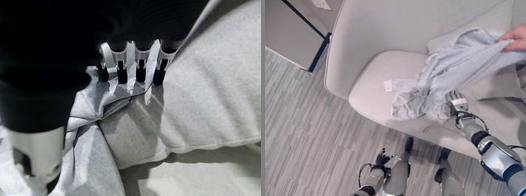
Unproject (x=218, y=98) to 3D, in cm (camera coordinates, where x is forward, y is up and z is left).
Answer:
(15.8, -0.1, -10.4)

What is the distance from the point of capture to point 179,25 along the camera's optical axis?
0.07 meters

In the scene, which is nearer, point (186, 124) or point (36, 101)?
point (36, 101)

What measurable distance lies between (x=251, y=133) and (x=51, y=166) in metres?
0.20

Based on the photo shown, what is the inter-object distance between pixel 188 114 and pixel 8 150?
277 mm

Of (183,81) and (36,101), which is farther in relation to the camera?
(183,81)

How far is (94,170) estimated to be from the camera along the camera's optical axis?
0.512 ft

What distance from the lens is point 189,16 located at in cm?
6.7

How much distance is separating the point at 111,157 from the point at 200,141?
12.2cm

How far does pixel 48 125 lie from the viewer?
5.8cm

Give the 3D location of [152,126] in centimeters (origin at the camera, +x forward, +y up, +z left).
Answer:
(18.6, -4.1, -3.2)

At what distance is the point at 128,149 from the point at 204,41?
0.17 metres

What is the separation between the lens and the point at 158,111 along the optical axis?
182 mm

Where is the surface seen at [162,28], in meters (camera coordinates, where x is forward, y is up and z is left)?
(0.071, 0.037, -0.017)

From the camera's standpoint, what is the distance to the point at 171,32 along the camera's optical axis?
0.249 ft

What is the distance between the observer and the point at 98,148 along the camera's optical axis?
6.86 inches

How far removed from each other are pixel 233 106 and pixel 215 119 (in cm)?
2.3

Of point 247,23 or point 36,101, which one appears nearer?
point 36,101

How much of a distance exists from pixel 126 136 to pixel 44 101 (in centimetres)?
15.2

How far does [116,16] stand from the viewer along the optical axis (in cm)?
5.3

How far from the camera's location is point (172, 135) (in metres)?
0.18
